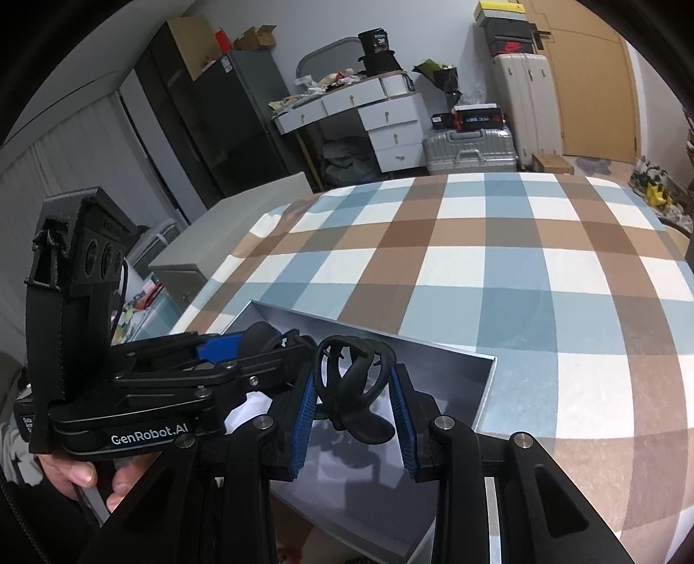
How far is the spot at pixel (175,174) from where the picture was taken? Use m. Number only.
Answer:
2.21
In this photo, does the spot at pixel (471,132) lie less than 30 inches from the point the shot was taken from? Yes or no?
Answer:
No
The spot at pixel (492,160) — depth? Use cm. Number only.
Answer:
105
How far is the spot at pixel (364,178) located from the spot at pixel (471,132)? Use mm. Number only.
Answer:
880
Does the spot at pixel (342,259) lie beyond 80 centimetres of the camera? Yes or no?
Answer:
No
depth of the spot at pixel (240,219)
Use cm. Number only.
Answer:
48
